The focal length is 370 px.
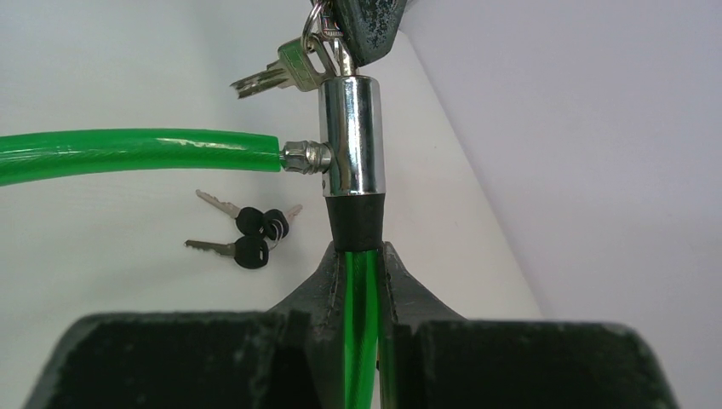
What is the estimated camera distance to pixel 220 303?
0.22m

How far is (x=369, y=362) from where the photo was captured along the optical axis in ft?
0.38

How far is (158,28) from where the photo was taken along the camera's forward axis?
11.05 inches

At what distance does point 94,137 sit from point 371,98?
0.263 ft

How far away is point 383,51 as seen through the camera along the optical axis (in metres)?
0.12

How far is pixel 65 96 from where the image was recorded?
206 millimetres

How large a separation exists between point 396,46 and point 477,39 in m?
0.15

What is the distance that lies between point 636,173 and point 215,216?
1.915ft

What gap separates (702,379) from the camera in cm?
48.8

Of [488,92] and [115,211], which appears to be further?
[488,92]

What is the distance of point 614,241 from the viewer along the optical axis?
552mm

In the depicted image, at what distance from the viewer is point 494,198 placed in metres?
0.67

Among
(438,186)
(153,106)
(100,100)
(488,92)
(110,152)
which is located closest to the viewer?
(110,152)

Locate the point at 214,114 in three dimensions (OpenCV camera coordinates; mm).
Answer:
(-116, -70, 283)

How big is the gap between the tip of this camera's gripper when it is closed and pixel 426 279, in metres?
0.26

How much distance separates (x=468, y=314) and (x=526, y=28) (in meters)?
0.51

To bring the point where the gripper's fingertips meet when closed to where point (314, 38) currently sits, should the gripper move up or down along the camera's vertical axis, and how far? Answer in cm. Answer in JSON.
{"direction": "up", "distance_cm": 7.2}

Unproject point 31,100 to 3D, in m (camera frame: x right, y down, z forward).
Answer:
(-0.177, -0.056, 0.193)

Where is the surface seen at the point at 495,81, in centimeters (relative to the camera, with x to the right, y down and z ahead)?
(24.0, -22.7, 67.0)

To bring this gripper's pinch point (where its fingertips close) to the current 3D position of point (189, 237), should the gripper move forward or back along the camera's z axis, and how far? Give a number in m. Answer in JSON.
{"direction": "forward", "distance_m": 0.072}

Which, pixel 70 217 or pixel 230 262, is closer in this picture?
pixel 70 217

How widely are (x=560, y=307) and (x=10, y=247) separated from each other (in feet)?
2.18

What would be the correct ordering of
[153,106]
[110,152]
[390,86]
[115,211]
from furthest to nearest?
1. [390,86]
2. [153,106]
3. [115,211]
4. [110,152]

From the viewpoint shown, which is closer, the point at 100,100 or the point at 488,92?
the point at 100,100

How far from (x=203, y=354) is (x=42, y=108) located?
237 mm

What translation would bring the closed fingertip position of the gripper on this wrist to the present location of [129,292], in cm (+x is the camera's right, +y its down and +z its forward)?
(-11.8, 2.7, 3.5)

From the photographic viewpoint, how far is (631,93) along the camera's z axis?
542 mm
